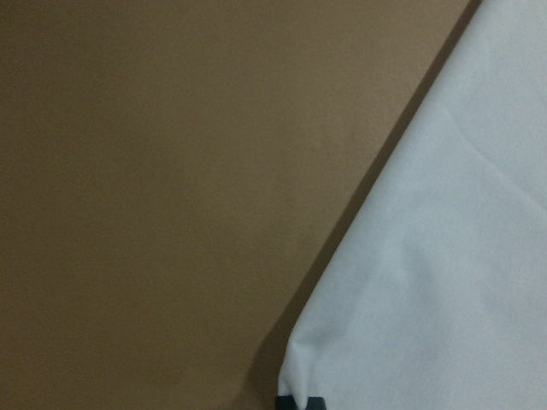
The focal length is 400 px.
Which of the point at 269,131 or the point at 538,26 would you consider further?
the point at 538,26

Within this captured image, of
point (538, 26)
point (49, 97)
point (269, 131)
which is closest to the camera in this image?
point (49, 97)

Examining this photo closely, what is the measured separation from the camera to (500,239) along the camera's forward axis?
19.9 centimetres

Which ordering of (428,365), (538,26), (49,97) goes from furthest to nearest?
(538,26) > (428,365) > (49,97)

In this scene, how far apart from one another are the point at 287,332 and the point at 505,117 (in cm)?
15.3

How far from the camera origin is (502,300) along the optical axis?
19.8cm

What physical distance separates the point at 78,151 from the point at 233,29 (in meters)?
0.08

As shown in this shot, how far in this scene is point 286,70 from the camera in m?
0.17

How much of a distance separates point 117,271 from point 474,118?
177 mm

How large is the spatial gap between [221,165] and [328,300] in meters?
0.07

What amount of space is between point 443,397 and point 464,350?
24mm

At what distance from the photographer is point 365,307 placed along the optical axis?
0.17 meters

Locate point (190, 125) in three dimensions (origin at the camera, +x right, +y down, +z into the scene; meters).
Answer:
(-0.032, -0.031, 0.153)

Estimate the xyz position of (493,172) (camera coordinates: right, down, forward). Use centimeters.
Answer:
(11.0, -1.7, 19.8)

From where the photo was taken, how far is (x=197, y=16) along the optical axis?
154 millimetres

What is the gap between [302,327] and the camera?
16.3 centimetres

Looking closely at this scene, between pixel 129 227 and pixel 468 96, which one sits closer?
pixel 129 227

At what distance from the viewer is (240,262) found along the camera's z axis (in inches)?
6.22

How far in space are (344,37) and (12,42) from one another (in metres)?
0.13

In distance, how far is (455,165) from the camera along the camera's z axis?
0.627 feet

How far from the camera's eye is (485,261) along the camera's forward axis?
0.20 metres

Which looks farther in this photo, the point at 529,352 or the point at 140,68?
the point at 529,352

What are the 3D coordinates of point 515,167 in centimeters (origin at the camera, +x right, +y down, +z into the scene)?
(12.4, -2.0, 20.3)
